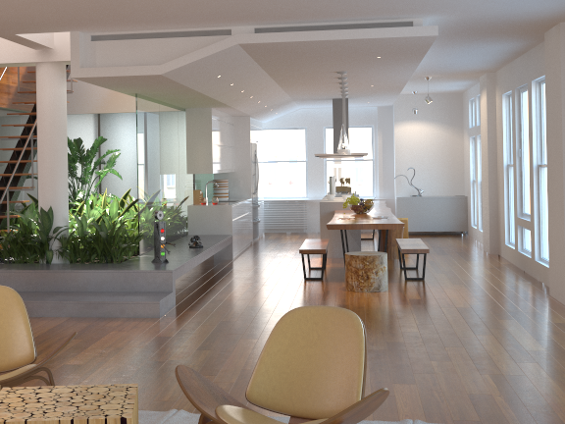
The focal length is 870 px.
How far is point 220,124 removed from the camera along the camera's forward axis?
1370 centimetres

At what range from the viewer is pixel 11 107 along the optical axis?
1208 centimetres

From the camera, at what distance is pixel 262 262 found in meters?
12.6

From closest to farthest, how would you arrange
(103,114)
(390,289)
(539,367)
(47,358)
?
(47,358) → (539,367) → (390,289) → (103,114)

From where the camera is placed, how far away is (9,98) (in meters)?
12.0

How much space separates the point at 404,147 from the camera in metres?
17.2

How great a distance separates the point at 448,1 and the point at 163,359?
3.66 meters

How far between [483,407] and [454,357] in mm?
1285

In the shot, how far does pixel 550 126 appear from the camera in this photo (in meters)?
8.99

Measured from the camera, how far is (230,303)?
29.1 feet

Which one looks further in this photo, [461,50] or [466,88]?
[466,88]

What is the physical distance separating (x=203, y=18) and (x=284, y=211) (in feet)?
34.4

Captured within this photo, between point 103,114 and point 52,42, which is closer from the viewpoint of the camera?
point 52,42

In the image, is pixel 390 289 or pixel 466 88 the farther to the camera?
pixel 466 88

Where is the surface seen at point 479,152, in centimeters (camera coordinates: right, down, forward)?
(337, -103, 1524)

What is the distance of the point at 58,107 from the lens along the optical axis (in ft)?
30.7

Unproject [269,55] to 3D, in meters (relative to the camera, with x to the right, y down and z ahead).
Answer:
(-0.14, -1.61, 8.89)

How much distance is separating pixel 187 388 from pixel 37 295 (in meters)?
5.20

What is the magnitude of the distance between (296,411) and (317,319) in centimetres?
44

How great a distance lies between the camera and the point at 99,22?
7.59m

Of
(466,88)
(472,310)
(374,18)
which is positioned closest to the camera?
(374,18)

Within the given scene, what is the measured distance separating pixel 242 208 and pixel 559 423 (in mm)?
9656

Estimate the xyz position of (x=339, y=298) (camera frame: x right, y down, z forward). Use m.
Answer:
(0.59, 0.89, 9.14)
